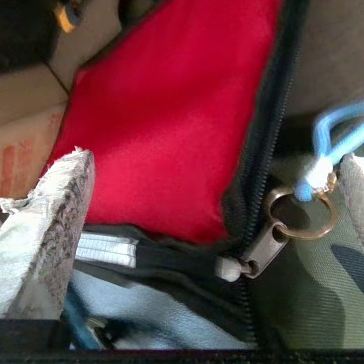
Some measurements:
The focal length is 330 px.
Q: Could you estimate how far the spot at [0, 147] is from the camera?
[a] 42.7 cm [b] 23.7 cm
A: a
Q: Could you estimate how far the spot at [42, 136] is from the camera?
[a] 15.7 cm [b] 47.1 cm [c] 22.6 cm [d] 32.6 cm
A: b
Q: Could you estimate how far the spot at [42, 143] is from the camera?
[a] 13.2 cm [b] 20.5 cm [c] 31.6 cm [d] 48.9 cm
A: d
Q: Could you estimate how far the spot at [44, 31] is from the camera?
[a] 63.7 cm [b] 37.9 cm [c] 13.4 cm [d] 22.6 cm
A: b
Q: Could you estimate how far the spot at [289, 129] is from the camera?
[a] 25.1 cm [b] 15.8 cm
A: a
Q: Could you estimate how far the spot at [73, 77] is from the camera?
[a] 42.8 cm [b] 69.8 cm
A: a
